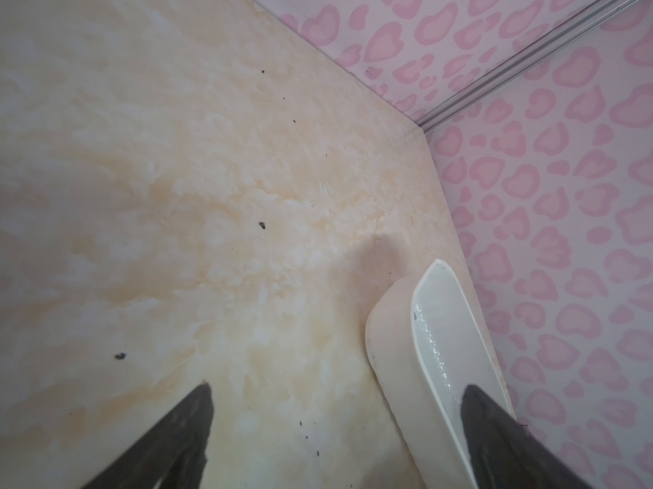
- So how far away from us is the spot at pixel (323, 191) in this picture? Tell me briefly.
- Approximately 0.309 m.
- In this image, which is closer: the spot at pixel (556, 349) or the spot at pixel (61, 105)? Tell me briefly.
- The spot at pixel (61, 105) is closest.
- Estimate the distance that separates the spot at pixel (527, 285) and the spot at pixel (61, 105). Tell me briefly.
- Around 0.775 m.
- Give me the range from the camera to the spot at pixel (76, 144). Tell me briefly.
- Somewhere near 0.156 m.
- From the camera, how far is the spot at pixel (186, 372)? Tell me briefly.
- Roughly 0.161 m.
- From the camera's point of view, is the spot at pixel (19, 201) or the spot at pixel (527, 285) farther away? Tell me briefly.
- The more distant is the spot at pixel (527, 285).
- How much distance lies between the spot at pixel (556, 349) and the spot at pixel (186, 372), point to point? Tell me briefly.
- approx 0.734 m
